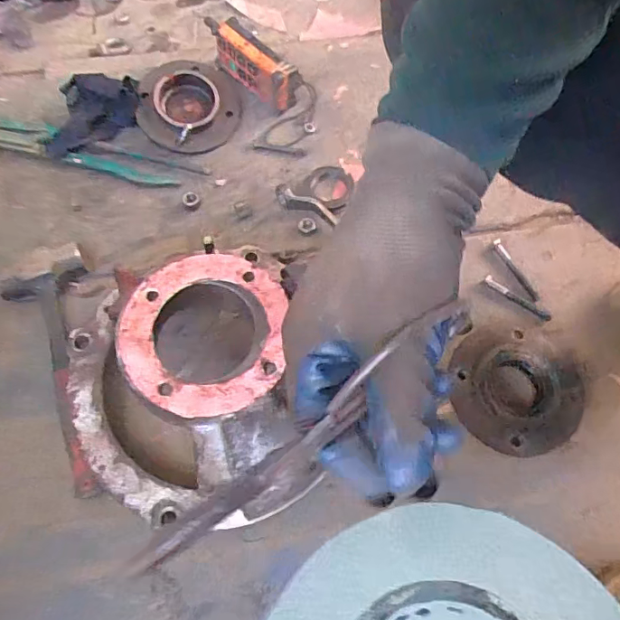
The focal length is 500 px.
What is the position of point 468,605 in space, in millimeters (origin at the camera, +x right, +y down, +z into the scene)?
(64, 119, 203)

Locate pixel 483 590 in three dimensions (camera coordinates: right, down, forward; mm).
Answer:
(71, 114, 205)

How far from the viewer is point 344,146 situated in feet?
2.541

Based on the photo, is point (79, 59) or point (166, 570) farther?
point (79, 59)

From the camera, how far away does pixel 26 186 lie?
75.6 cm

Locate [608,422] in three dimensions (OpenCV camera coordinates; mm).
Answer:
(346, 130, 585)

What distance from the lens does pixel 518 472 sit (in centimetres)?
56.2

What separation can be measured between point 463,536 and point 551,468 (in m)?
0.414

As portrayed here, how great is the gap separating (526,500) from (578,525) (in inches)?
2.29

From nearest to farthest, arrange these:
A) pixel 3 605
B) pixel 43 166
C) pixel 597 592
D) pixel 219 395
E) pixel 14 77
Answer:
pixel 597 592
pixel 219 395
pixel 3 605
pixel 43 166
pixel 14 77

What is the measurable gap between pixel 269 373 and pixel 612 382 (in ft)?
1.396

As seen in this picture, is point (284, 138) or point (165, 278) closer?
point (165, 278)

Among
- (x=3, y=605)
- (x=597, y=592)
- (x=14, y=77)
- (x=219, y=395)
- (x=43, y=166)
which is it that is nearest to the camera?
(x=597, y=592)

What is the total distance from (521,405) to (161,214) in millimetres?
546

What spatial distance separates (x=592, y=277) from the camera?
661 mm

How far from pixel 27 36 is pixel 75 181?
38.5cm

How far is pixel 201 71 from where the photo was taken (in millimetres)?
779

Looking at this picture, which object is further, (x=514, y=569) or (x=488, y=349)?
(x=488, y=349)

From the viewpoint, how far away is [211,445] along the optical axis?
0.473 metres

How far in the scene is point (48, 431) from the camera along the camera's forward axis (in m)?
0.616

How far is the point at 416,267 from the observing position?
0.728 ft

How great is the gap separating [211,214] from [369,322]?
22.20 inches

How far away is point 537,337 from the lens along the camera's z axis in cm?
62.7
